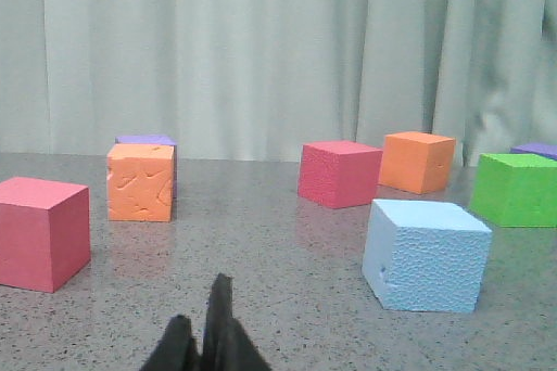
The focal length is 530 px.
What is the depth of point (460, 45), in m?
0.727
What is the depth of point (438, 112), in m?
0.762
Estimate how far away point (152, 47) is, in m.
0.729
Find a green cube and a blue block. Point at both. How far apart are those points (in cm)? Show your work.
Green cube: pixel (515, 193), depth ≈ 51.8 cm
Blue block: pixel (428, 247), depth ≈ 34.2 cm
Difference across the image ≈ 16.2 cm
Depth difference = 51.8 − 34.2 = 17.6 cm
Straight-line distance = √(difference across the image² + depth difference²) = √(16.2² + 17.6²) = 23.9 cm
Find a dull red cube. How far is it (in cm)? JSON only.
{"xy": [29, 222], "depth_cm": 34.9}
